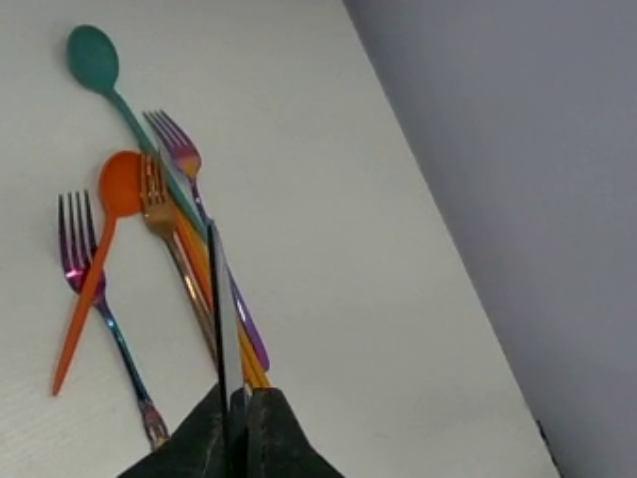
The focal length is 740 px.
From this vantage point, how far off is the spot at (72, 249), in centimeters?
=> About 45.9 cm.
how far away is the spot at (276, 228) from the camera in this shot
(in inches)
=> About 23.3 in.
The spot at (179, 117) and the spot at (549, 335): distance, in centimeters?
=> About 43.1 cm.
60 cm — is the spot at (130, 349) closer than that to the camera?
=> Yep.
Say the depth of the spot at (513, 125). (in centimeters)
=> About 73.9 cm.
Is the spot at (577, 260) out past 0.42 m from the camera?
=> Yep.
